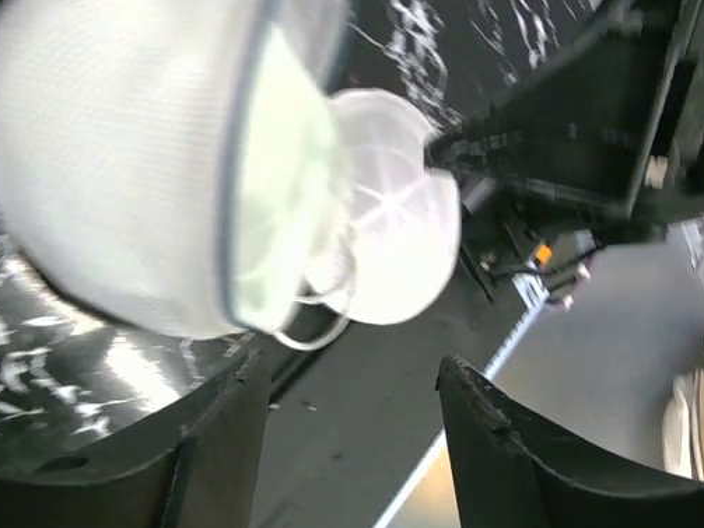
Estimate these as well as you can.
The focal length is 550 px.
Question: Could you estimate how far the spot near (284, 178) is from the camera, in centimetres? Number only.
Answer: 23.6

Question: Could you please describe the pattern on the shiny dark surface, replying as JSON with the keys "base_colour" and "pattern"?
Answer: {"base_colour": "black", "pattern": "irregular white marble-like veins"}

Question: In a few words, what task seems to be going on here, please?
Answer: Handling white mesh items on a table

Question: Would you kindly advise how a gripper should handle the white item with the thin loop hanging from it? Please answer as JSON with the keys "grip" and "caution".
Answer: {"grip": "pinch the edge gently", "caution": "avoid snagging or pulling hard on the thin loop"}

